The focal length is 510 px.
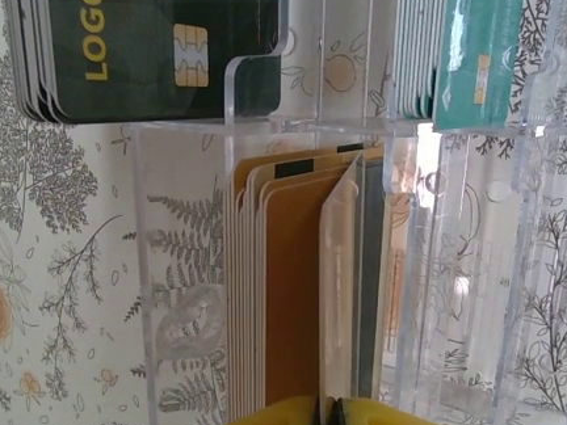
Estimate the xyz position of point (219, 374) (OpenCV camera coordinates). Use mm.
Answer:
(-30, 76, 238)

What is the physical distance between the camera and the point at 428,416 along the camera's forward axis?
19.4cm

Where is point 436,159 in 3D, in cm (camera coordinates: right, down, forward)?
(5.2, -1.8, 17.3)

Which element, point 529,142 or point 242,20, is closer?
point 242,20

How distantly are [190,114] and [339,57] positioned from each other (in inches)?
3.81

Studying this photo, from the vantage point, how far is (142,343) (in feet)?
0.846

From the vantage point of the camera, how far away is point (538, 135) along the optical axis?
0.515ft

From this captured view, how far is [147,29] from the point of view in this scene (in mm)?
91

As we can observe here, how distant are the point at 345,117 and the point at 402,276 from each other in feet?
0.202

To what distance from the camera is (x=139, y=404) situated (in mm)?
268

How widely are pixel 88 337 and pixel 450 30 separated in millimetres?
246

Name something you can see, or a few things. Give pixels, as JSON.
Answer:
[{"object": "clear box", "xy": [525, 248]}, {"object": "thin credit card", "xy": [340, 274]}]

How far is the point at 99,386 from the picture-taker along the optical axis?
0.918 feet

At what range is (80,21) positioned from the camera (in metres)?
0.081

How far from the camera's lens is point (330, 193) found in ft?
0.349

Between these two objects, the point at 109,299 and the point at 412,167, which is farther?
the point at 109,299

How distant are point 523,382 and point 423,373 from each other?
0.118ft

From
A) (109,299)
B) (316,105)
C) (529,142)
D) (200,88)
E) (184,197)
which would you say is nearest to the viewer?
(200,88)
